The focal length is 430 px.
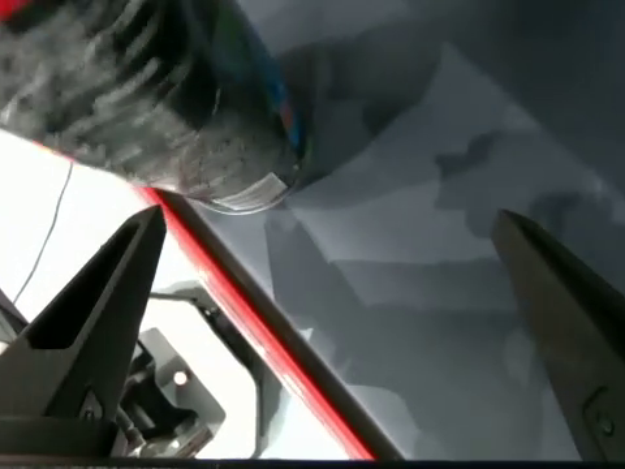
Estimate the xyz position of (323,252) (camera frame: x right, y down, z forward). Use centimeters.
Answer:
(0.5, 0.9, 20.9)

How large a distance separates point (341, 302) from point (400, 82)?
11.4 centimetres

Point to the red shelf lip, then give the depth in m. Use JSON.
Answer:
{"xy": [238, 306], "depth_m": 0.206}

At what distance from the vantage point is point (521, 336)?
0.642ft

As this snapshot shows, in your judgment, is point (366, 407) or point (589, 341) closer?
point (589, 341)

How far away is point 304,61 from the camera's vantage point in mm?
224

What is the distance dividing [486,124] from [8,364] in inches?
8.21

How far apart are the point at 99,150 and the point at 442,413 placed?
0.587ft

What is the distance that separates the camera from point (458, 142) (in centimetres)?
20.9

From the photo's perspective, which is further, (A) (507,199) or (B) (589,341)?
(A) (507,199)

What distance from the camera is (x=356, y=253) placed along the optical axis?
8.15 inches

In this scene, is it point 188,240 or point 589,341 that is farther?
point 188,240

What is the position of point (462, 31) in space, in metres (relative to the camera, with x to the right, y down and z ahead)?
(0.076, -0.103, 0.216)

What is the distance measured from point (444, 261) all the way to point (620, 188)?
8.7 cm

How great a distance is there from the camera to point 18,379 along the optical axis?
0.068m

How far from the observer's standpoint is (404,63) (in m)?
0.217

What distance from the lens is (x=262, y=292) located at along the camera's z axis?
8.22 inches

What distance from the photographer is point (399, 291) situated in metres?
0.203
